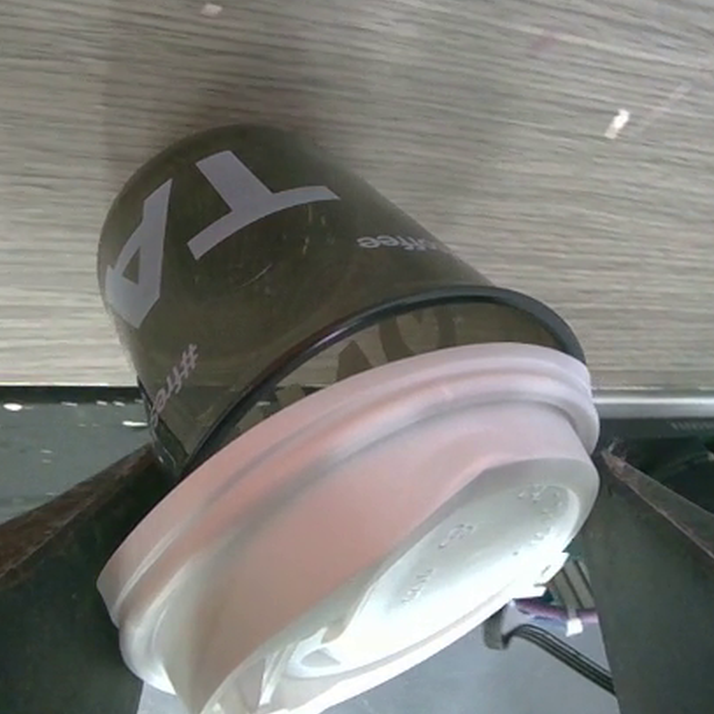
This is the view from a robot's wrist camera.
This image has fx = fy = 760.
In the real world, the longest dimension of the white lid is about 0.078m.
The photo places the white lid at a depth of 0.095m.
